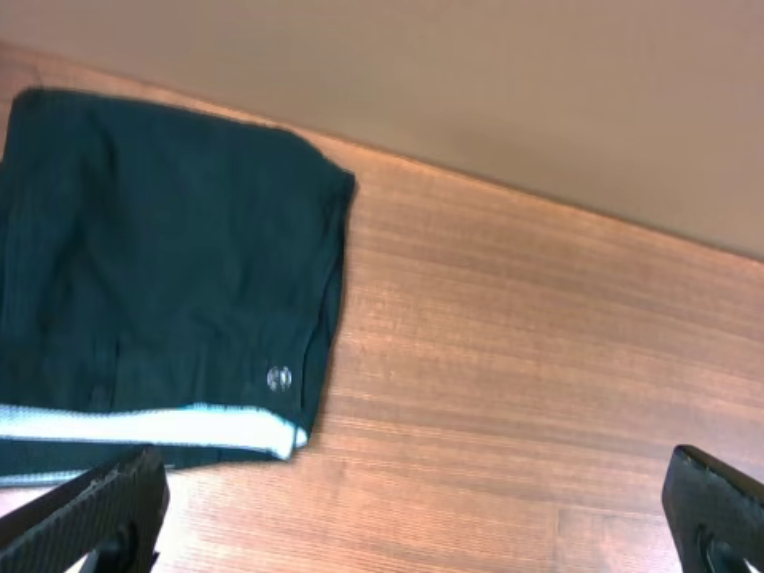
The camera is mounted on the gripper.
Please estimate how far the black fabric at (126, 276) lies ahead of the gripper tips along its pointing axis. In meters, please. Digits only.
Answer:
0.240
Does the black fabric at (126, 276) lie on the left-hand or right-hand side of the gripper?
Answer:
left
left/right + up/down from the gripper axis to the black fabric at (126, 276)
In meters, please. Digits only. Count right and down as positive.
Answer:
-0.196, 0.072
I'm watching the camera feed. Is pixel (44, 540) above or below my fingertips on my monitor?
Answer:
below
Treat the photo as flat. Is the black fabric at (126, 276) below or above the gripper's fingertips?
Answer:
above
